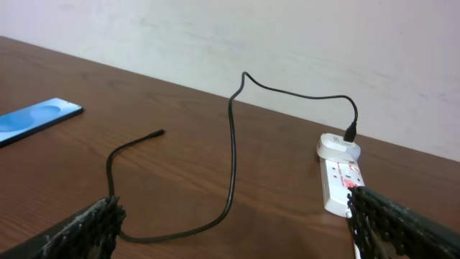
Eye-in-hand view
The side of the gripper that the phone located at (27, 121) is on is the left.
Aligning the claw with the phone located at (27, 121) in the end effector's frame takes 33 centimetres left and 8 centimetres down.
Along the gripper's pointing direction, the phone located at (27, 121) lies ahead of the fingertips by 28 centimetres.
